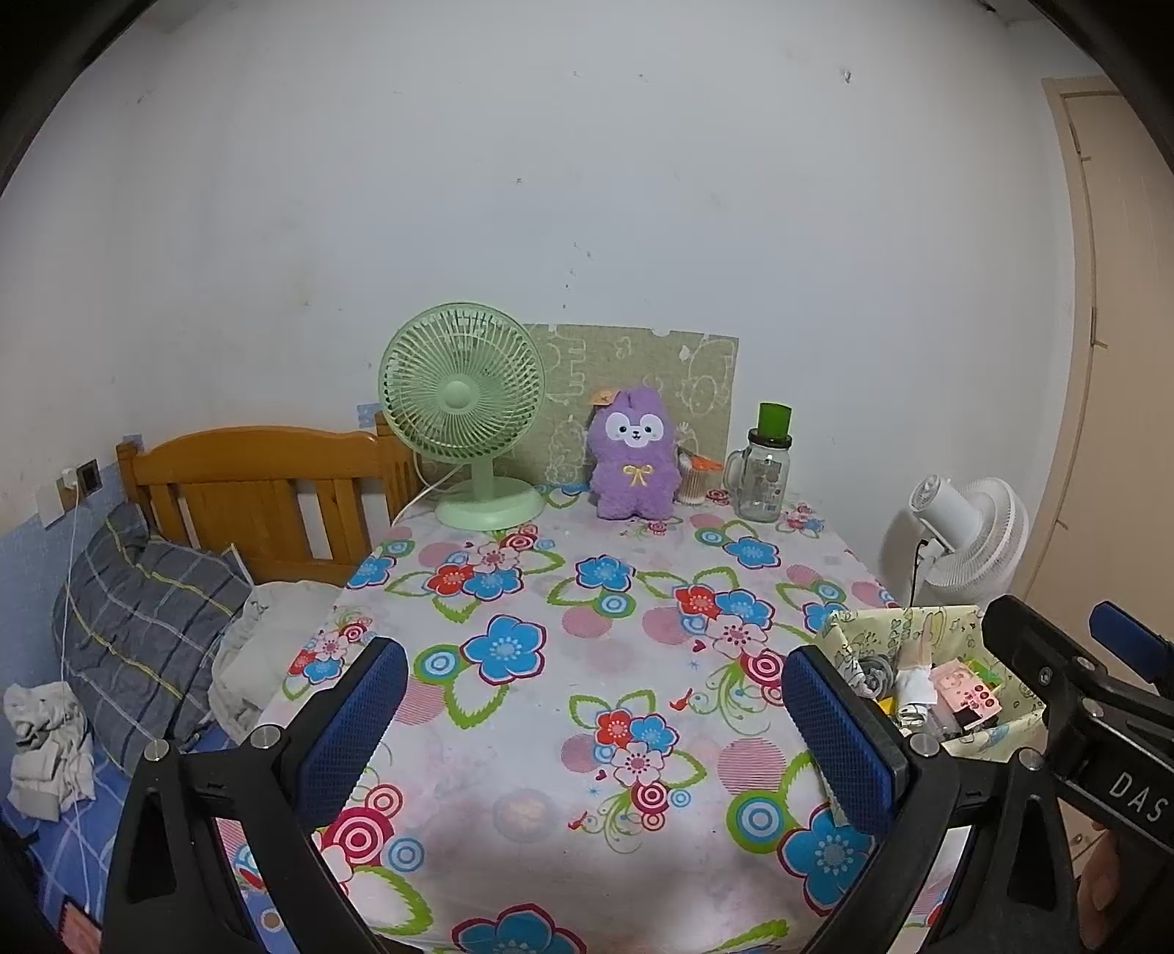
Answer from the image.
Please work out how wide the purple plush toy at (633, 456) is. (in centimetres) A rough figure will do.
Somewhere near 13 centimetres.

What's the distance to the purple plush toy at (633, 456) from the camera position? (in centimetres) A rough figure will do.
About 68 centimetres.

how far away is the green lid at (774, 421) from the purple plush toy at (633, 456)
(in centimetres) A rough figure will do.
Estimated: 23 centimetres.

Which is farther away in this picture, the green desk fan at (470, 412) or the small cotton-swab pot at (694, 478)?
The more distant is the small cotton-swab pot.

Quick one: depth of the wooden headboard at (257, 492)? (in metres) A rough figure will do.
The depth is 0.77 metres.

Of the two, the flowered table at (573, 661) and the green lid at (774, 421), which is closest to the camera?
That's the flowered table.

